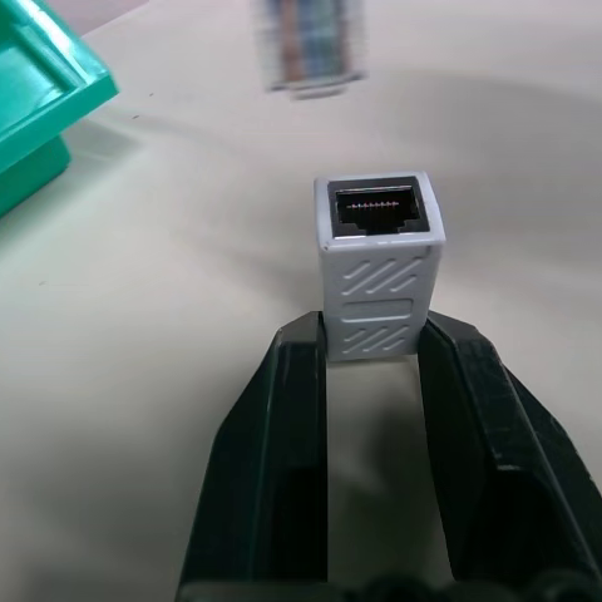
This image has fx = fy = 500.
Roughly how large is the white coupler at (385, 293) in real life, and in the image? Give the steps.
Real size ~ 3.7 cm
Edge pixels: (376, 175), (391, 358)
Size in pixels = sqrt((391 - 376)**2 + (358 - 175)**2) = 184 px
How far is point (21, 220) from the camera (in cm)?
16.4
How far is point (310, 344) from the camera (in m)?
0.084
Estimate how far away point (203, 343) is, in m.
0.119
